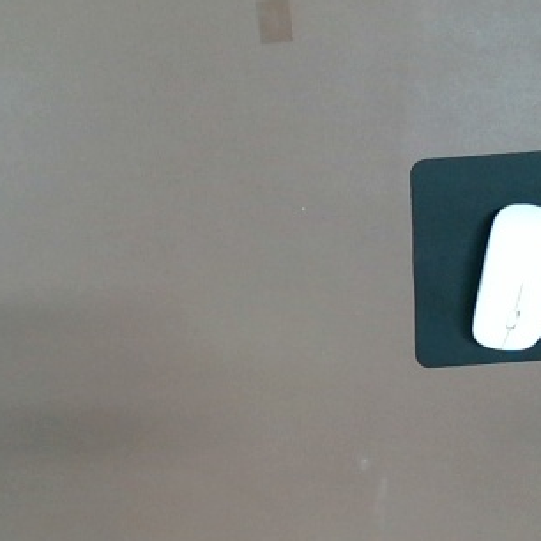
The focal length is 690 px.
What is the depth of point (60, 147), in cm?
52.1
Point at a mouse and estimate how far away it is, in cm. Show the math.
Pixel: (518, 276)
Endpoints: (505, 351), (535, 206)
Apparent span = √((535 - 505)² + (351 - 206)²) = 148 px
Actual span ≈ 11.3 cm
Distance from the camera = focal length · actual span / apparent span = 690 · 11.3 / 148 = 52.7 cm
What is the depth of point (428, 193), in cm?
52.3
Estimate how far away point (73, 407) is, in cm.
56.6
